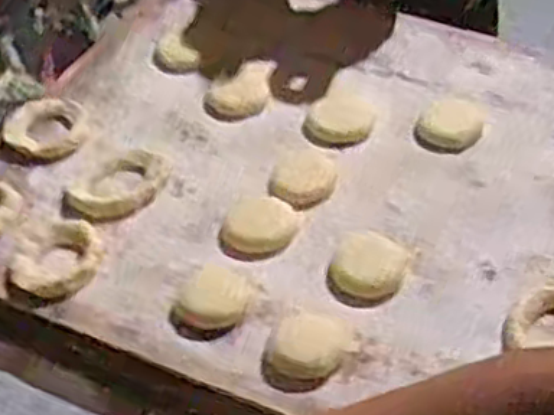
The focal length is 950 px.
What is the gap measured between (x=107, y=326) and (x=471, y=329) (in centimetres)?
25.2

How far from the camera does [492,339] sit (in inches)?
25.04

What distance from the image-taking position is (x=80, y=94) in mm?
847

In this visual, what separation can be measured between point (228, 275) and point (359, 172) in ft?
0.444

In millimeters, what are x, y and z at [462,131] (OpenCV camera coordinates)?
(152, -62, 764)

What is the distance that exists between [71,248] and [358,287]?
214mm

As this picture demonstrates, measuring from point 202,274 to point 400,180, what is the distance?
0.169 m

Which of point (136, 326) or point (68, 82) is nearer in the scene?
point (136, 326)

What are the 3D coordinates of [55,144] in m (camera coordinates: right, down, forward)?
(-0.178, -0.051, 0.788)

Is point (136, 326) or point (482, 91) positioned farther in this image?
point (482, 91)

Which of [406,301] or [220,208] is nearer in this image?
[406,301]

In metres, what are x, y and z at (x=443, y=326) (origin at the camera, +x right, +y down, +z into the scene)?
(0.114, 0.082, 0.643)

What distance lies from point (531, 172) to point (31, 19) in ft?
4.517

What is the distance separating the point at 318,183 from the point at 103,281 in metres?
0.176

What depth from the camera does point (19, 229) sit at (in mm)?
726

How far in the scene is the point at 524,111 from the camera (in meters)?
0.788

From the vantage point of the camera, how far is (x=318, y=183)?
2.405 ft

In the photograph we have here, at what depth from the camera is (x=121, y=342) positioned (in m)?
0.666

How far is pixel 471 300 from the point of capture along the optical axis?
65.3 centimetres

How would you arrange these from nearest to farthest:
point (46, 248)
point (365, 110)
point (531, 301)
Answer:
1. point (531, 301)
2. point (46, 248)
3. point (365, 110)

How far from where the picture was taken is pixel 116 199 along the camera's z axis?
74.5 centimetres

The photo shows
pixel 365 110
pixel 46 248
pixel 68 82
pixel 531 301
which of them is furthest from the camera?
pixel 68 82

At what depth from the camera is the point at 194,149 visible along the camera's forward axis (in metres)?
0.775
